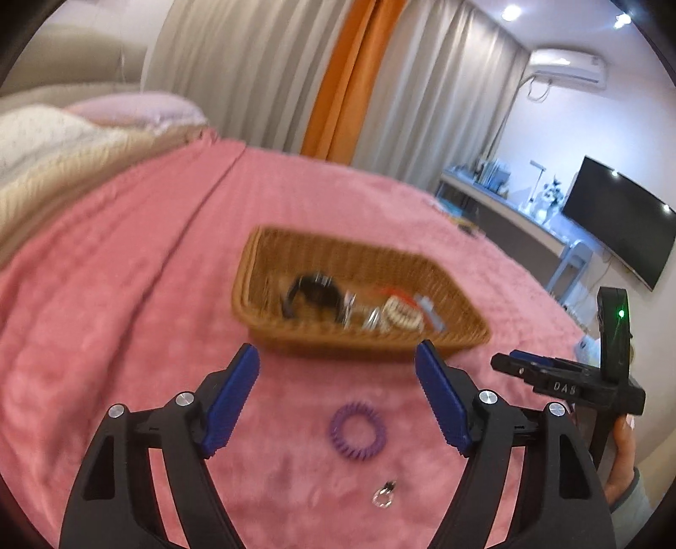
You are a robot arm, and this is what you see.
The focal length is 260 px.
farther of the pink bedspread seen at [126, 296] and the small silver earring seen at [384, 497]:
pink bedspread
pixel [311, 420] camera distance (centimetres):
19.1
pixel [407, 136] observed depth (centimetres):
186.3
nearer item, pixel [200, 248] vs pixel [295, 214]:
pixel [200, 248]
pixel [127, 369] camera depth (centimetres):
15.9
